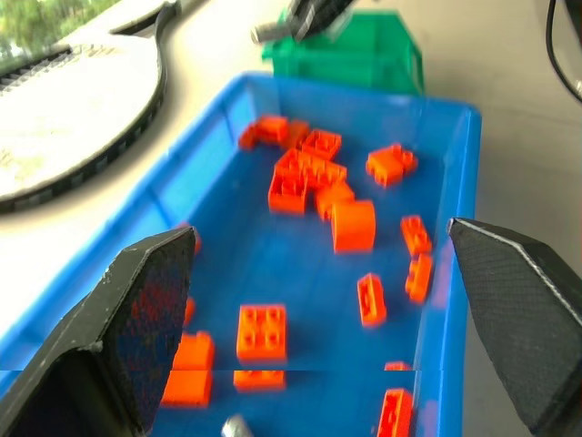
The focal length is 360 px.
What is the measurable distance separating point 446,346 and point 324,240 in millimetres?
131

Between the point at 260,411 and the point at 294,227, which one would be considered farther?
the point at 294,227

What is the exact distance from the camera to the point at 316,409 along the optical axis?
0.685 ft

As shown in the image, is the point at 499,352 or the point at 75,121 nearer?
the point at 499,352

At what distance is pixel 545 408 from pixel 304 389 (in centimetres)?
17.3

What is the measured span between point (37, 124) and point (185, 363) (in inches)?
14.14

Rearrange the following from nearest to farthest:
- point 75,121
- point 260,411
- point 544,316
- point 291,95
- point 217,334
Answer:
point 544,316 → point 260,411 → point 217,334 → point 291,95 → point 75,121

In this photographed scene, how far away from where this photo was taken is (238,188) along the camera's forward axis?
32.9 centimetres

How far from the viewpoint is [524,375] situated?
0.225 feet

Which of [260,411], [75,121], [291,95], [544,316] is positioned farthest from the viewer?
[75,121]

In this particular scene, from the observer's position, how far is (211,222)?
0.306 metres

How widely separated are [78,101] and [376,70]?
35.5cm

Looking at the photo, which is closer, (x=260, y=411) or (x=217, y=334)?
(x=260, y=411)

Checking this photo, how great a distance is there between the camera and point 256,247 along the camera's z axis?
0.287 m

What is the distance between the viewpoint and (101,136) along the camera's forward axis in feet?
1.280

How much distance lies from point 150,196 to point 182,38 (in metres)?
0.387

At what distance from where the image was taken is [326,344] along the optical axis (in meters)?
0.233

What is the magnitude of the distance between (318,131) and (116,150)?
0.210 m

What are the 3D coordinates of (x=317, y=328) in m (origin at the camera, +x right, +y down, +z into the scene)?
(0.018, 0.073, 0.241)

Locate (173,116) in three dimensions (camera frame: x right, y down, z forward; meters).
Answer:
(-0.137, -0.120, 0.414)

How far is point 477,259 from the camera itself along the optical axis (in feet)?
0.286

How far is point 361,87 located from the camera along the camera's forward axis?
352mm

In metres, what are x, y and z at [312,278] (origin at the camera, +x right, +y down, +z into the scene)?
(0.015, 0.043, 0.265)
